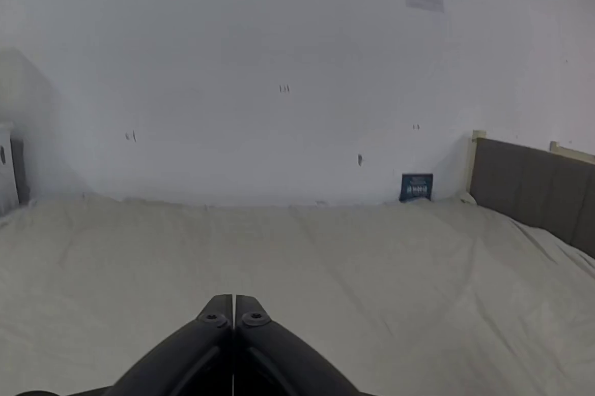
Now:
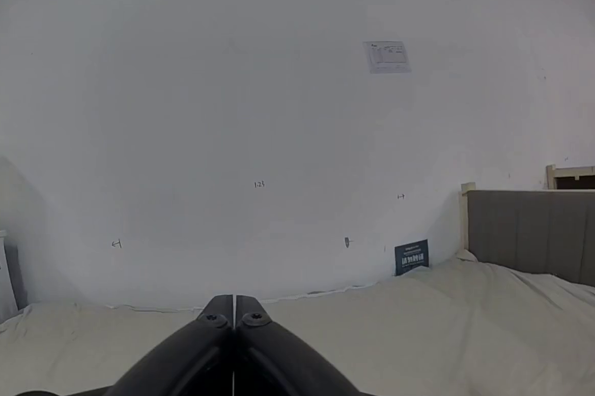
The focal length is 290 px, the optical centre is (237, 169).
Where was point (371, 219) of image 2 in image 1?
[385, 143]
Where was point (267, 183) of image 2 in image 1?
[292, 89]
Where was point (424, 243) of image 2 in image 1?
[429, 177]
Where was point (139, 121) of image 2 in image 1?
[167, 13]
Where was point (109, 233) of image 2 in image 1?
[124, 124]
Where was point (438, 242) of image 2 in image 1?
[442, 179]
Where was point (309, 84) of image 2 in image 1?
[345, 1]
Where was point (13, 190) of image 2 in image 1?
[24, 81]
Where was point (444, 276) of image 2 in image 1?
[445, 211]
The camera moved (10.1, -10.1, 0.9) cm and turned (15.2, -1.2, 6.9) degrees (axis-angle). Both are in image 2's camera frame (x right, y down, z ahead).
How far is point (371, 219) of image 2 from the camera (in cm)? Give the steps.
In image 1: (385, 143)
Lens distortion: too large to triangulate
Depth ≈ 113.7 cm
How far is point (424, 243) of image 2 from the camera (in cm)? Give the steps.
In image 1: (429, 177)
Lens distortion: too large to triangulate
Depth ≈ 111.5 cm
